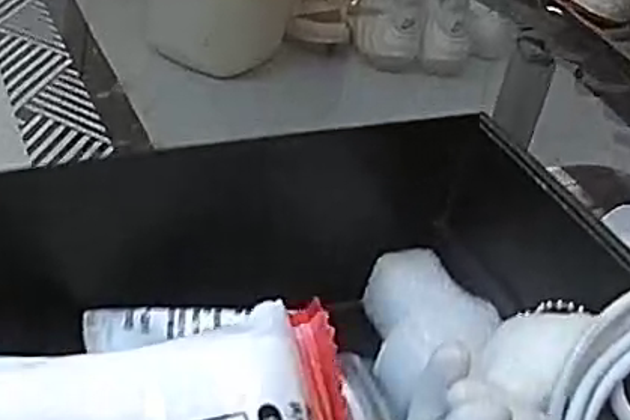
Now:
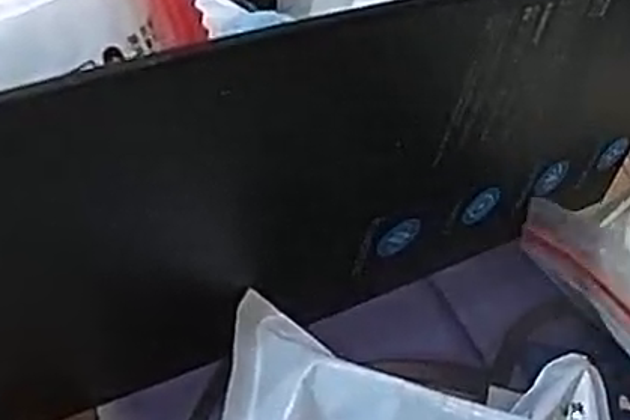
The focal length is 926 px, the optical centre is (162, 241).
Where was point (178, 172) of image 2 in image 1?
out of view
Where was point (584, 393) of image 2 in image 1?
out of view
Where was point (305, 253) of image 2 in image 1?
out of view
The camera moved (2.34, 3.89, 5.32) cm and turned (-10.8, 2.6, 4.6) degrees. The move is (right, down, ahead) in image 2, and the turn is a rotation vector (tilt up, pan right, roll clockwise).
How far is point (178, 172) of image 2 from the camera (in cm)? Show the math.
Match in image 1: out of view, so can't triangulate
Depth ≈ 12.2 cm
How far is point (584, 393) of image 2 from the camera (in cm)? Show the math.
Match in image 1: out of view, so can't triangulate
Depth ≈ 15.0 cm
